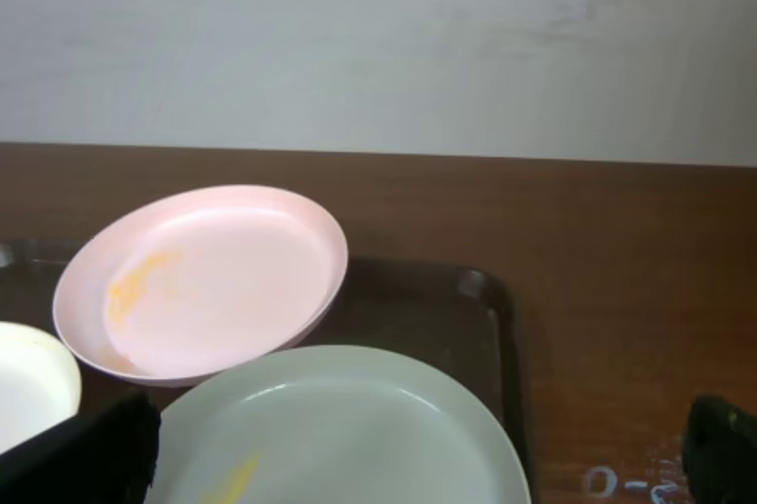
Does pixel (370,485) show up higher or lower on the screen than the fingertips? lower
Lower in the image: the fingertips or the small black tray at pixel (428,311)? the fingertips
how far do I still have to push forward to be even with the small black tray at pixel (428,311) 0.254 metres
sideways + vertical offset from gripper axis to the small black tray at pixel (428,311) 0.006 metres to the right, then 0.151 metres down
